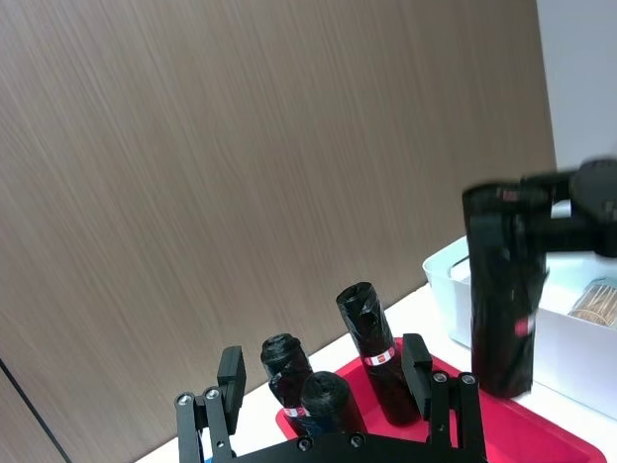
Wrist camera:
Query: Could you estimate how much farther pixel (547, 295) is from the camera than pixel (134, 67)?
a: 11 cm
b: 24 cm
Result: a
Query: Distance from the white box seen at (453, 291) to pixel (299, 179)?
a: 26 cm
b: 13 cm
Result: a
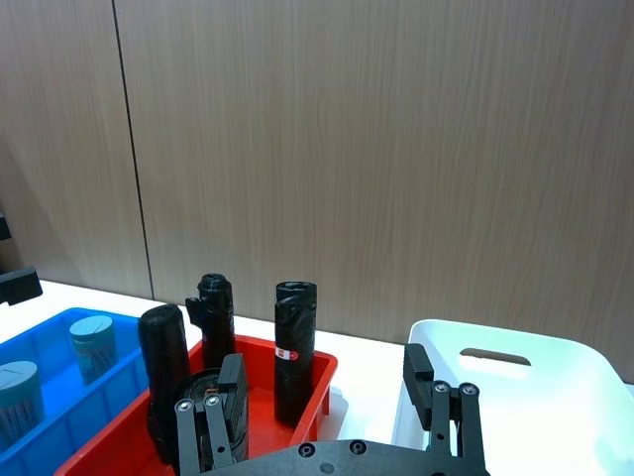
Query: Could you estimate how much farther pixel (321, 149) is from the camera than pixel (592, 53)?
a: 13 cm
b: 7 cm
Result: a
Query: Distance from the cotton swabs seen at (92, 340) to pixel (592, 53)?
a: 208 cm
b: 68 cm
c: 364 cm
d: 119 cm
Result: b
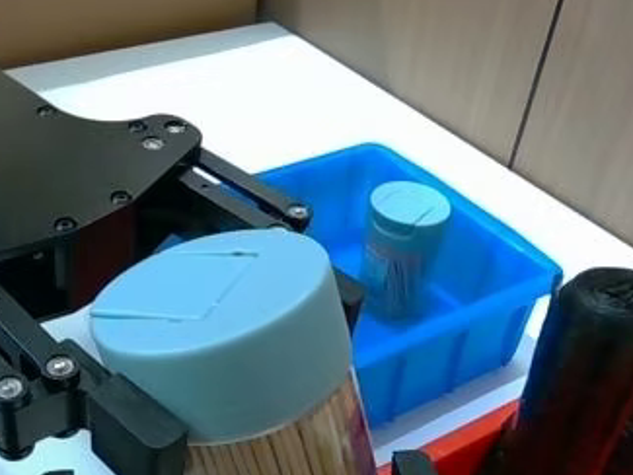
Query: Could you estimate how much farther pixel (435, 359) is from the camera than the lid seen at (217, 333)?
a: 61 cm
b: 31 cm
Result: b
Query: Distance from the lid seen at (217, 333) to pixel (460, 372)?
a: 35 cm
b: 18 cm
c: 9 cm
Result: a
